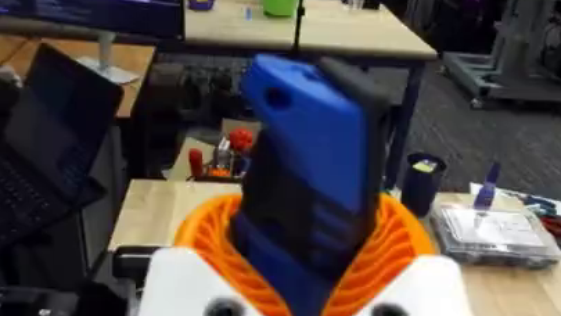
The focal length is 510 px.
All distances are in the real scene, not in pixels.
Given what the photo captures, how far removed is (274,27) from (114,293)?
87.77 inches

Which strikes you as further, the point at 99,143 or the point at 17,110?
the point at 17,110

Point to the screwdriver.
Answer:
[306,180]

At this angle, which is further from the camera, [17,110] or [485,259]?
[17,110]

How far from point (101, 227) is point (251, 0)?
1696 mm

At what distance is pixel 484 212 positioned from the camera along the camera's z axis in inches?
37.01

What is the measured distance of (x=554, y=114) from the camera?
13.659 ft

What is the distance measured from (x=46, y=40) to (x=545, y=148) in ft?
10.407

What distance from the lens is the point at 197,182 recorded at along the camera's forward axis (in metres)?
1.075

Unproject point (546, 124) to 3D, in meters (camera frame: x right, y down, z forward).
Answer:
(2.087, -0.265, 3.953)

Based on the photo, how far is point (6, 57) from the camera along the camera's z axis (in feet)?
5.458

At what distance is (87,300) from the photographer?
1.162ft

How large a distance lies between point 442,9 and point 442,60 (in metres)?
0.706

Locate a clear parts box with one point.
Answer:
(496, 233)

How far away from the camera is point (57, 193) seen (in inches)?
34.05

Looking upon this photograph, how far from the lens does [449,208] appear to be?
0.943 metres

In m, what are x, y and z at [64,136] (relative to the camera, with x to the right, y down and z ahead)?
(-0.372, -0.036, 0.885)

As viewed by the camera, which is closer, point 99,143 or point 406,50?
point 99,143

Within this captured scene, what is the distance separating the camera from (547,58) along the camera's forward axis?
15.676ft
